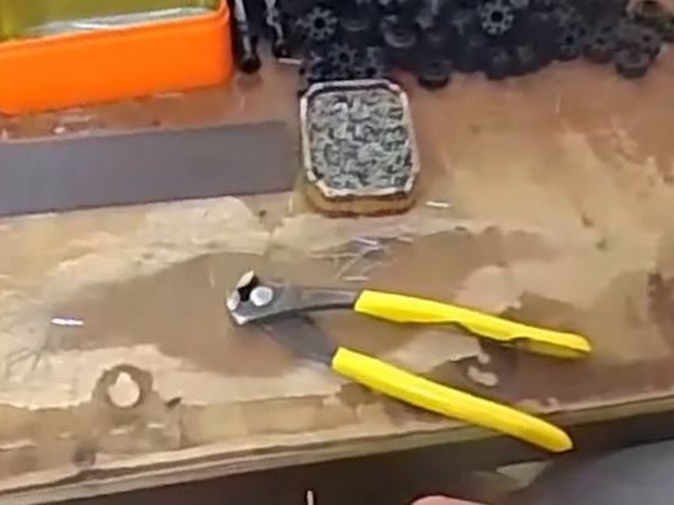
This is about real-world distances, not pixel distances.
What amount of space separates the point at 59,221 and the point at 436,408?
21.9cm

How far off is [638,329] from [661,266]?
0.045 m

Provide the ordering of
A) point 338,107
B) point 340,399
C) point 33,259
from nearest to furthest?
point 340,399, point 33,259, point 338,107

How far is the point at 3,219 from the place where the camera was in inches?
18.95

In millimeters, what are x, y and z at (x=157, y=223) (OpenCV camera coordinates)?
(-95, -15, 483)

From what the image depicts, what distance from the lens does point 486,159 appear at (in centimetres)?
51.9

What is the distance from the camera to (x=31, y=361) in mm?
427

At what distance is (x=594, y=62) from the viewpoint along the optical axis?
56.0 cm

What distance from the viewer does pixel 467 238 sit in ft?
1.580

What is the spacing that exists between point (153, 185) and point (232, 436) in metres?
0.159

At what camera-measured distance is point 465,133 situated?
53.1 cm

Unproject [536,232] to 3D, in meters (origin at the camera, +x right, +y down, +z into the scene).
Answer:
(0.104, -0.011, 0.484)

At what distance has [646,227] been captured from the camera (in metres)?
0.486

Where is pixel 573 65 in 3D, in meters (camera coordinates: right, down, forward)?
(0.144, -0.113, 0.562)

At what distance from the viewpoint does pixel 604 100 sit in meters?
0.545

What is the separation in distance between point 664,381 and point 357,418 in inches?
5.56

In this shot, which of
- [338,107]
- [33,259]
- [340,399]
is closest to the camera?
[340,399]

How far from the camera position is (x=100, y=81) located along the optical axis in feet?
1.749

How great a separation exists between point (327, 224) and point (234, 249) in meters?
0.051

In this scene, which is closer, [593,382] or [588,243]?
[593,382]

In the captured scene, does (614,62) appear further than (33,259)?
Yes

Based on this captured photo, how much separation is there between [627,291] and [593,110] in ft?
0.432
